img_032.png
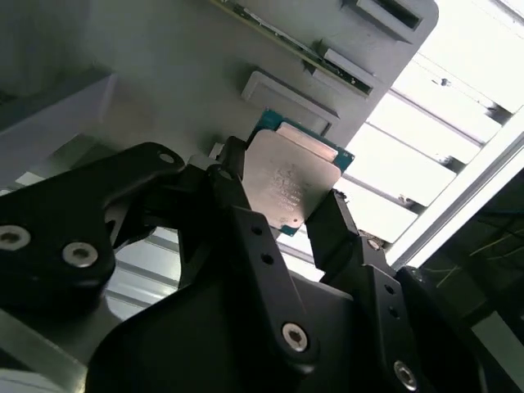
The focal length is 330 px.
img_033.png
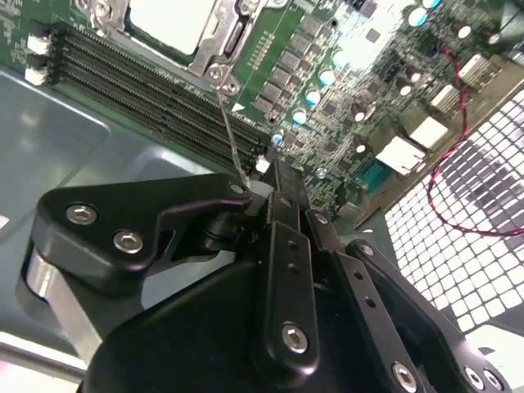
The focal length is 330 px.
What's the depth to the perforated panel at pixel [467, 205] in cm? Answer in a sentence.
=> Its depth is about 14.8 cm.
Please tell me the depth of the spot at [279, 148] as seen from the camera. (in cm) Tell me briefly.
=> Estimated at 22.4 cm.
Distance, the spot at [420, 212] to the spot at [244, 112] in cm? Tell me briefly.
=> Approximately 12.2 cm.
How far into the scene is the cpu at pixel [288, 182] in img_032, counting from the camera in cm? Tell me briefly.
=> Roughly 14.4 cm.
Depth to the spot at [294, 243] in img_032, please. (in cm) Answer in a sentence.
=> The camera is 25.9 cm from the spot at [294, 243] in img_032.
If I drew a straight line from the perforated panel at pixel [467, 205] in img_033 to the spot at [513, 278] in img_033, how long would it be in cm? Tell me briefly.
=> Around 4.1 cm, point to point.
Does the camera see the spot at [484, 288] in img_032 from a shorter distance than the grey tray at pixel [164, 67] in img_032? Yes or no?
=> no
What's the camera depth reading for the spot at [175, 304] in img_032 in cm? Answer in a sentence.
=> It's roughly 6.6 cm from the lens.
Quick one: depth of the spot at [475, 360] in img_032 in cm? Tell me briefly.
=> 8.0 cm from the camera.
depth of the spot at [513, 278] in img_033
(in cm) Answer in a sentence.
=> That's 11.6 cm.
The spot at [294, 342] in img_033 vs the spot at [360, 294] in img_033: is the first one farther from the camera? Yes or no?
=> no
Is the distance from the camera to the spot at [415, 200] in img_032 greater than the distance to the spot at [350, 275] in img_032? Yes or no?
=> yes
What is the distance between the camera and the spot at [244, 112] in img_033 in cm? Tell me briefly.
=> Looks like 21.2 cm.
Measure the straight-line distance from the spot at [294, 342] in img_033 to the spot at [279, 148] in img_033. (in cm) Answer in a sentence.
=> That's roughly 17.3 cm.
